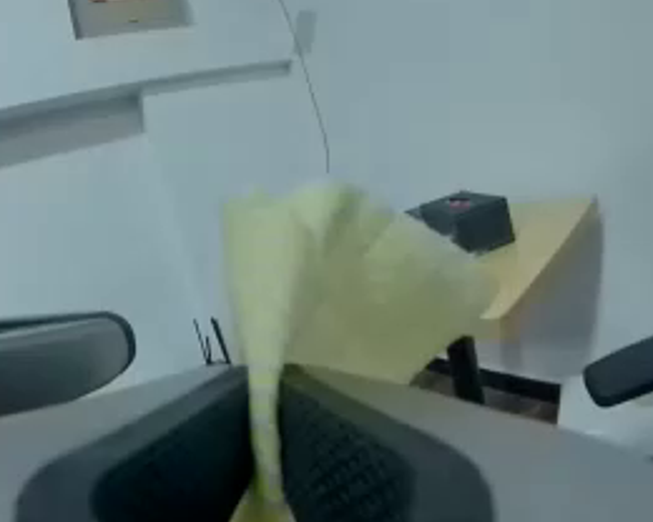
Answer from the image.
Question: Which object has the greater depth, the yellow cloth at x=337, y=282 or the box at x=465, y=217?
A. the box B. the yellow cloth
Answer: A.

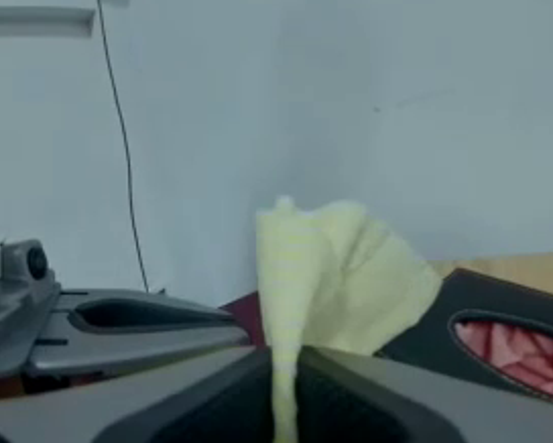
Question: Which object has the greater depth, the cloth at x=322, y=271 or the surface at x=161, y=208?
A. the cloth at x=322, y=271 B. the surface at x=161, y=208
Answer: B.

